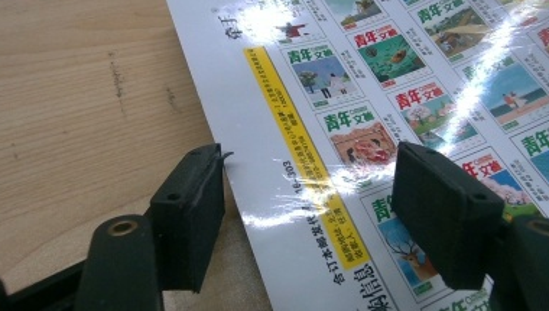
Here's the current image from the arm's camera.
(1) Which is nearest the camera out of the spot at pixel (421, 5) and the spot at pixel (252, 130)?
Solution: the spot at pixel (252, 130)
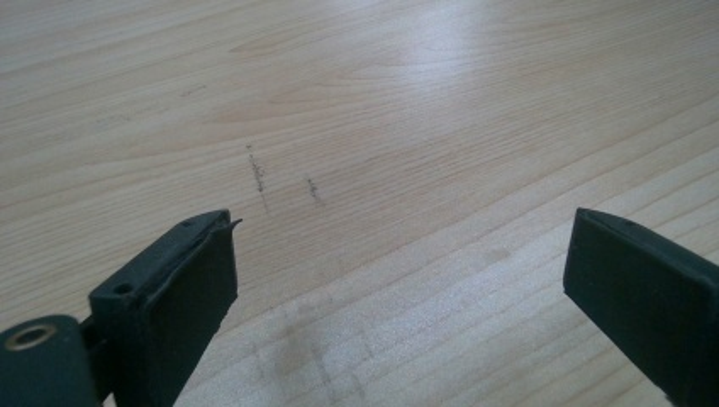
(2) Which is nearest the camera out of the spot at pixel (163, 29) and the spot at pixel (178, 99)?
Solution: the spot at pixel (178, 99)
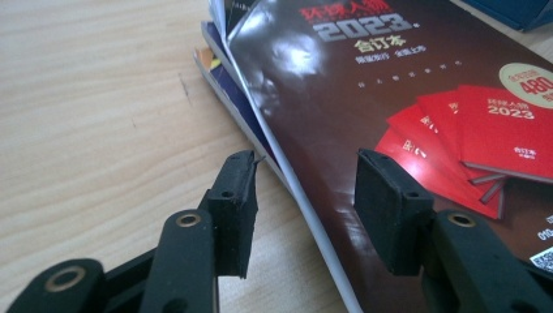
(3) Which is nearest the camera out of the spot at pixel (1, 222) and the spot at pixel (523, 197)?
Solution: the spot at pixel (523, 197)
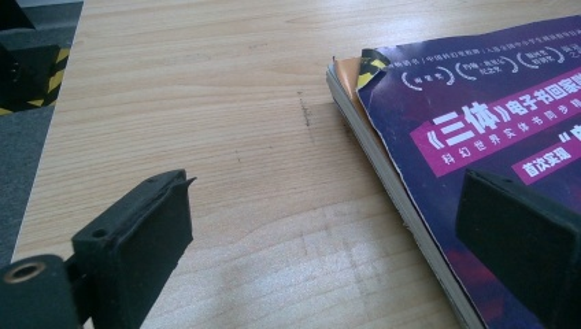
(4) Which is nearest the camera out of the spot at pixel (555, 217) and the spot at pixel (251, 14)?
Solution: the spot at pixel (555, 217)
